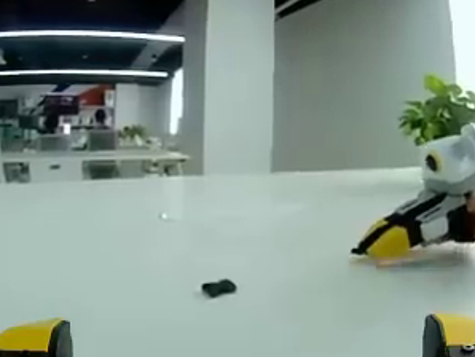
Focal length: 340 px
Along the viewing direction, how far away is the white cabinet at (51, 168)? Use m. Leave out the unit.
2.175
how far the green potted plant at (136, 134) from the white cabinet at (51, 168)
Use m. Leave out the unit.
2.728
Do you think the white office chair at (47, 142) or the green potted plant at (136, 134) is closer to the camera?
white office chair
